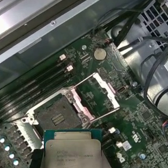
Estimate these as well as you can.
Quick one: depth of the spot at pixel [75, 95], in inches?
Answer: 12.6 inches
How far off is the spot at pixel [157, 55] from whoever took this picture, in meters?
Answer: 0.358 meters
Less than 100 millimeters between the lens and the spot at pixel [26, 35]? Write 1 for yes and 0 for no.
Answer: 0
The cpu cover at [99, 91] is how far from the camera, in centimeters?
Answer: 33.6 centimeters
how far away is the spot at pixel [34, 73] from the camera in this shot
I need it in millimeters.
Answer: 326 millimeters
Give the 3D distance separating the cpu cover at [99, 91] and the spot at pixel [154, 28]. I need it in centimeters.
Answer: 13.2 centimeters
